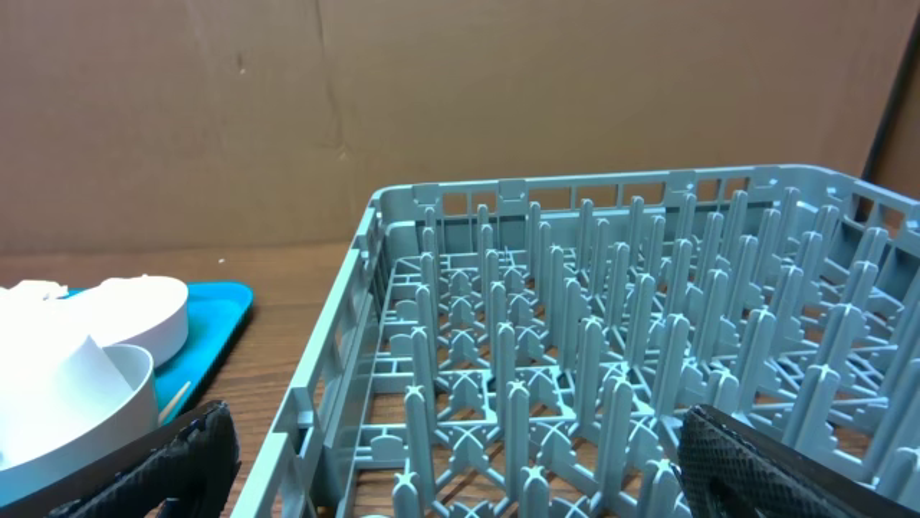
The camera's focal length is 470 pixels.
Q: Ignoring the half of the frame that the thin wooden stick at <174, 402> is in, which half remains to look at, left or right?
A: Right
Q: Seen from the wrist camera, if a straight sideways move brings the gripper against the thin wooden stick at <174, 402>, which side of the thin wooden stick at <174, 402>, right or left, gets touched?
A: Right
